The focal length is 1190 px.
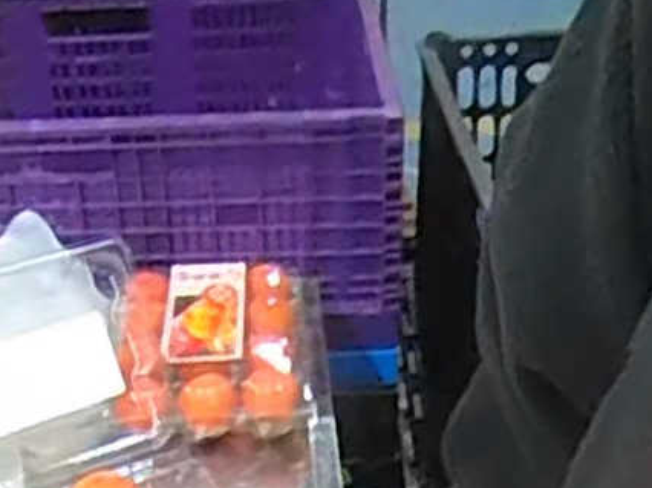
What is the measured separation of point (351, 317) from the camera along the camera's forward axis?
103.3 centimetres

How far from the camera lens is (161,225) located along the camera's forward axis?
1006 millimetres

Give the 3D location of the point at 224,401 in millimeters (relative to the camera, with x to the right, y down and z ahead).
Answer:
(-70, 109, 818)

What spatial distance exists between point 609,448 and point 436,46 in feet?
3.76

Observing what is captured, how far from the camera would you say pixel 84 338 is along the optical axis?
819mm

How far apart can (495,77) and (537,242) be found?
3.624 feet

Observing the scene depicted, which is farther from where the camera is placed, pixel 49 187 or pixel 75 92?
pixel 75 92

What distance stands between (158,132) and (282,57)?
0.42 metres

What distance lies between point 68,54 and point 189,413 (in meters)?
0.60

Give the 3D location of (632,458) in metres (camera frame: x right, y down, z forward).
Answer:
(0.060, 0.042, 0.240)

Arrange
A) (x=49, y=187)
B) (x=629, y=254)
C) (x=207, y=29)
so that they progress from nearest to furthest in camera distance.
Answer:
(x=629, y=254), (x=49, y=187), (x=207, y=29)

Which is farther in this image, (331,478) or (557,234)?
(331,478)

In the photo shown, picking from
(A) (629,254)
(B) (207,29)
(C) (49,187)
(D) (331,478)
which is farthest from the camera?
(B) (207,29)

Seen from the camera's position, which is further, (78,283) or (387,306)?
(387,306)

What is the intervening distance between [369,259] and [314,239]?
0.05m

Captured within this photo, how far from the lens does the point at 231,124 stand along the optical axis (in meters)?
0.98

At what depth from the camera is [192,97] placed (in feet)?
4.44

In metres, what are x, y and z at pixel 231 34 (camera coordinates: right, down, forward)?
(-0.104, -0.230, 1.323)

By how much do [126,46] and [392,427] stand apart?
51.2 centimetres

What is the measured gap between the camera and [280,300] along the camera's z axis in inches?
36.44

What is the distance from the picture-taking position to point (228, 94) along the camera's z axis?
1.37 meters

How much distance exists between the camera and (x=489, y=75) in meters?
1.39

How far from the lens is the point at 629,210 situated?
280 millimetres
